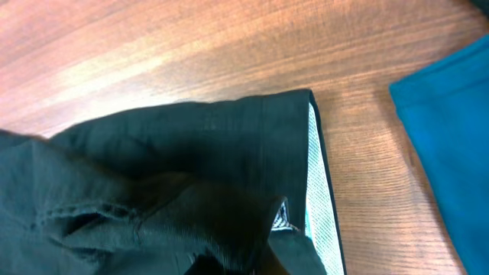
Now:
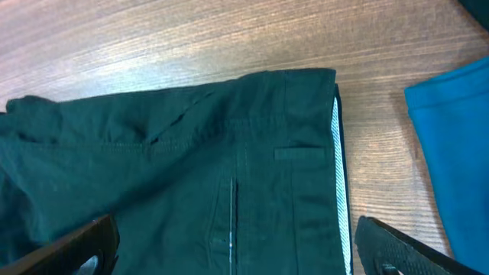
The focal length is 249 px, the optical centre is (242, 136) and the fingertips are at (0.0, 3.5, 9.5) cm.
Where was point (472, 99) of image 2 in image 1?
[468, 90]
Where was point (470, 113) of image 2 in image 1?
[467, 107]
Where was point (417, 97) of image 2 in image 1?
[404, 94]
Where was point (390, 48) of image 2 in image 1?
[368, 40]
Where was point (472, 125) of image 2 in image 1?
[471, 121]
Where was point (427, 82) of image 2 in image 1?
[413, 76]
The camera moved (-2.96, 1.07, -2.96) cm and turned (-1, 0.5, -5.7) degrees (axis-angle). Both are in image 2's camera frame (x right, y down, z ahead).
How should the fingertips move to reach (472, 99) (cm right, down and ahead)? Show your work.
Match in image 1: (468, 90)
Lens distortion: small
With the camera's turn undone = (468, 90) rotated by (1, -0.5, 5.7) degrees = (468, 108)
Disparity in y = 108 - 99 = 9 px, too small to triangulate
Depth ≈ 18.6 cm
Right of the camera ≈ 17.4 cm
Down from the camera ≈ -2.8 cm
From the fingertips = (right, down, depth) - fingertips = (17.4, -2.8, 18.6) - (0.0, 3.5, 9.5) = (17.4, -6.3, 9.1) cm
Would the fingertips close on that exact spot? no
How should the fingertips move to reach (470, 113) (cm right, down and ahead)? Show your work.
Match in image 1: (467, 107)
Lens distortion: small
With the camera's turn undone = (467, 107) rotated by (1, -0.5, 5.7) degrees = (465, 125)
Disparity in y = 125 - 113 = 12 px
Pixels from centre = 125 - 136 = -11 px
Depth = (focal length * move down - pixels from centre * move ahead) / disparity = (249 * 1.07 - (-11) * (-2.96)) / 12 = (266.43 - 32.56) / 12 = 233.87 / 12 = 19.5 cm
Right of the camera ≈ 18.1 cm
Down from the camera ≈ -1.8 cm
From the fingertips = (right, down, depth) - fingertips = (18.1, -1.8, 19.5) - (0.0, 3.5, 9.5) = (18.1, -5.3, 10.0) cm
Would the fingertips close on that exact spot? no
